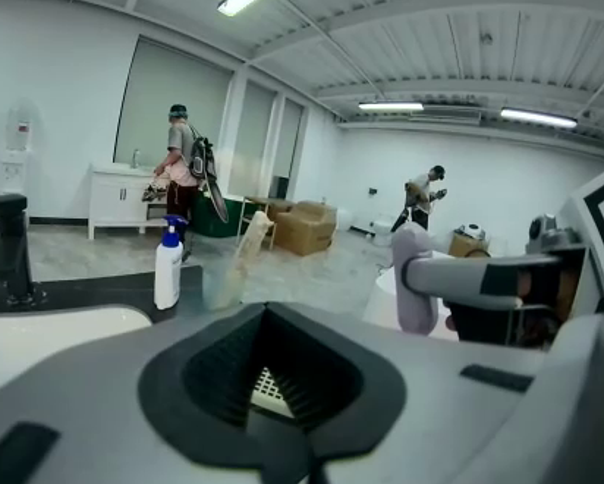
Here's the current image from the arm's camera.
Camera-to-surface at (263, 88) range?
319 centimetres from the camera.
I'm checking: the surface at (362, 272) further than 100 centimetres from the camera?
Yes
Quick one: depth of the surface at (285, 88)?
Approximately 343 centimetres.
What's the range from the camera to the surface at (247, 59)?
Somewhere near 247 centimetres.
What's the depth to the surface at (151, 123)?
Estimated at 212 centimetres.
Is the distance from the camera to the surface at (374, 260) greater than the distance to the surface at (119, 63)?
Yes
Find the distance between the surface at (362, 272) and the surface at (119, 63).
The distance is about 396 centimetres.
I'd like to know the distance between the surface at (151, 123) and the surface at (285, 88).
Looks like 250 centimetres.
